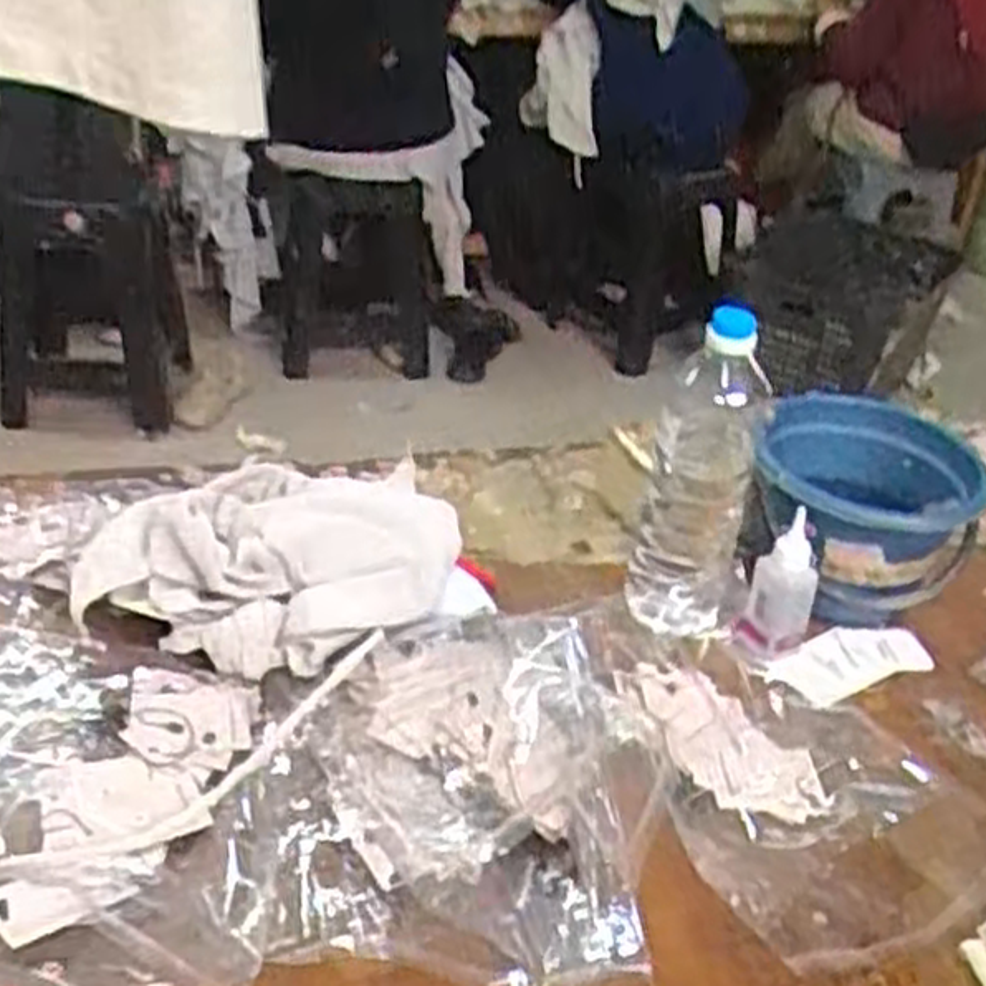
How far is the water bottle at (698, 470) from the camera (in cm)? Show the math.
Endpoints: (736, 304), (665, 633)
Real size ≈ 25.9 cm
Apparent size = √((736 − 665)² + (633 − 304)²) = 337 px
Focal length ≈ 1240 px
Depth = focal length × real size ÷ apparent size = 1240 × 25.9 ÷ 337 = 95.3 cm
